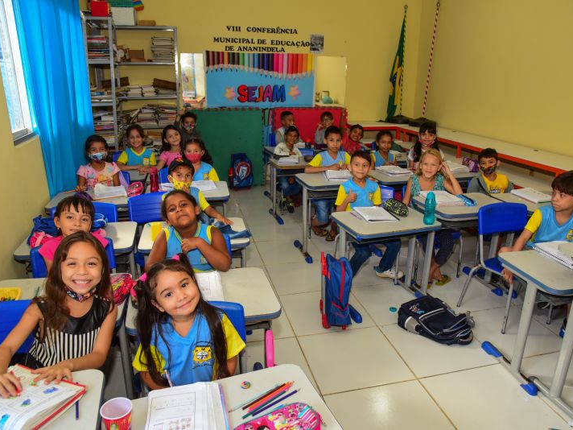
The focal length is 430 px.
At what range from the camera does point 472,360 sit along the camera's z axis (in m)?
2.61

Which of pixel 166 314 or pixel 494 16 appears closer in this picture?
pixel 166 314

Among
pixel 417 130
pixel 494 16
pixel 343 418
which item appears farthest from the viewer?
pixel 417 130

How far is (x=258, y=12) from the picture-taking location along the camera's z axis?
646 centimetres

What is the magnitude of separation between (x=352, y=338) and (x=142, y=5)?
5.36 meters

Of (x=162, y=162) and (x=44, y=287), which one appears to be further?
(x=162, y=162)

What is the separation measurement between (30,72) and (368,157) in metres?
2.74

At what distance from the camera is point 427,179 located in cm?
365

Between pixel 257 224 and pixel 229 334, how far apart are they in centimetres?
330

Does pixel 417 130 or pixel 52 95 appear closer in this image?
pixel 52 95

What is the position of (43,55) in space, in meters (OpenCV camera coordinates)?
(-1.92, -1.25, 3.47)

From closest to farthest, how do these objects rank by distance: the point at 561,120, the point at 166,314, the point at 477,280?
the point at 166,314
the point at 477,280
the point at 561,120

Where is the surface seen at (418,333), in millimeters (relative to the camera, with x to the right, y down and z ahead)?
(876, 785, 2840)

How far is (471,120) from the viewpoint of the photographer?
19.5 ft

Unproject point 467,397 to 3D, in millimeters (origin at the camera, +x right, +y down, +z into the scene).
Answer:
(972, 981, 2304)

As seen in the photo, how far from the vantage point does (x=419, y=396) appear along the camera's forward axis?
2.31 meters

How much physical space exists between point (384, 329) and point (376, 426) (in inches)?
34.2

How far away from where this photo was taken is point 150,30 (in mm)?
5980

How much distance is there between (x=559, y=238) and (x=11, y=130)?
375cm

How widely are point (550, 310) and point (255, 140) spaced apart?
4.65 metres

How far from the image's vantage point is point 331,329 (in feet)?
9.57

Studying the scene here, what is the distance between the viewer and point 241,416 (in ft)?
4.22

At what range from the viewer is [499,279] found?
3.59m
